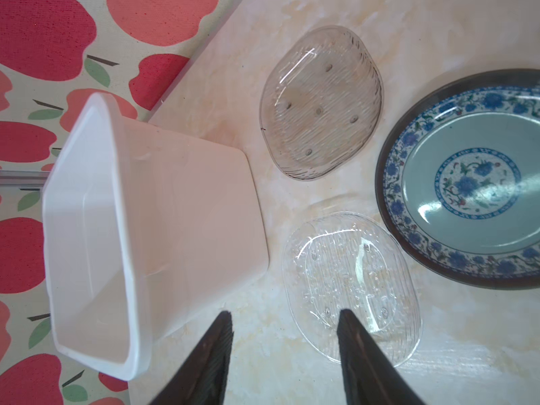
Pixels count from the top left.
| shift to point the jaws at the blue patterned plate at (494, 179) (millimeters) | right: 167; up: 19 |
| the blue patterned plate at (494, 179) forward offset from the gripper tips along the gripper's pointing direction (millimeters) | 105 |
